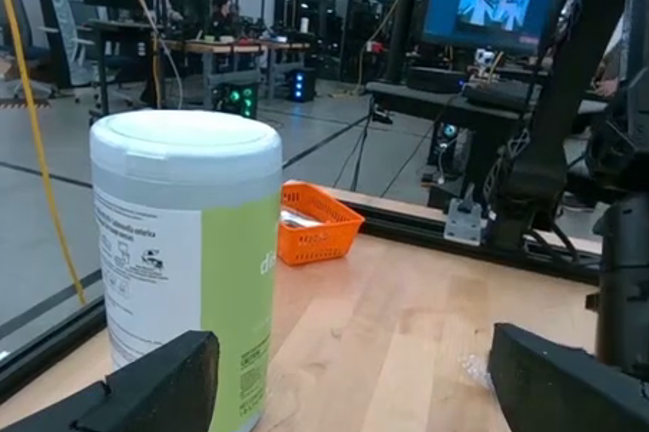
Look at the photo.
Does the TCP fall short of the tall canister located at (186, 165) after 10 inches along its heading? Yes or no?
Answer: no
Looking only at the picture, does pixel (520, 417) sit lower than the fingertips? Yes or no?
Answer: yes
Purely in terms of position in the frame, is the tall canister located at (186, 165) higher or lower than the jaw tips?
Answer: higher
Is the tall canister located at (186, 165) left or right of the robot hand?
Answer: left
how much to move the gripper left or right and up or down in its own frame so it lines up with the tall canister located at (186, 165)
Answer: left: 2.8 inches and up: 0.8 inches
